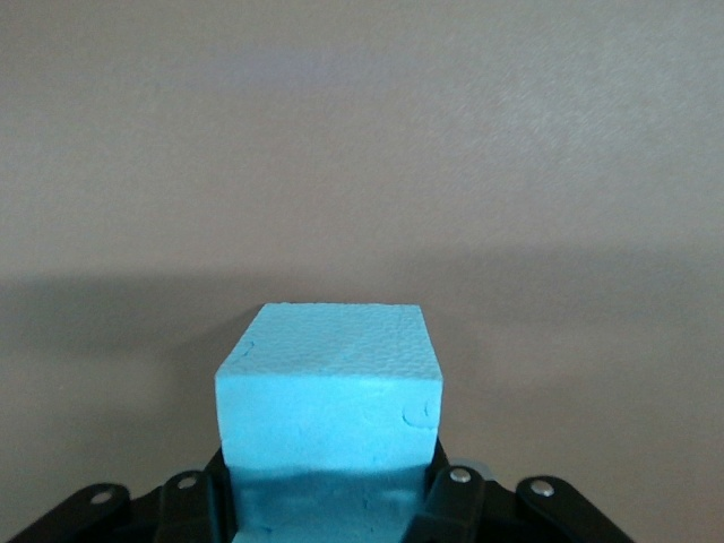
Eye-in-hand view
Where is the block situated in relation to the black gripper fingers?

The block is positioned between the two black gripper fingers.

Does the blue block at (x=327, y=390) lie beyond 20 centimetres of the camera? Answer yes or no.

no

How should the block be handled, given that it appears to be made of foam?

It should be held with gentle, even pressure so that its surface is not dented.

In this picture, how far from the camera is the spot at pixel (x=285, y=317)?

roughly 14.4 centimetres

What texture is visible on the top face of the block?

A finely dimpled, bumpy texture

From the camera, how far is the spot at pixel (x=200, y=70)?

roughly 15.7 centimetres

